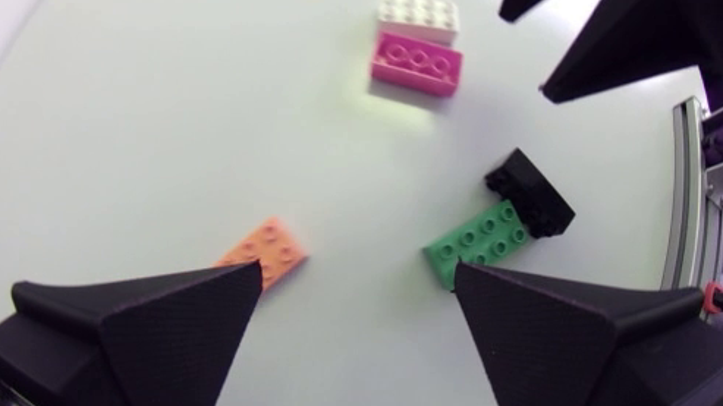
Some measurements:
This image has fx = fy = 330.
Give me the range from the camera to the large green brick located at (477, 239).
19.8 cm
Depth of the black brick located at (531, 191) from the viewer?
19.2 cm
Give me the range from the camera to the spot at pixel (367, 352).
20.1 cm
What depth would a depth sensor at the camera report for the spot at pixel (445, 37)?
23.7 cm
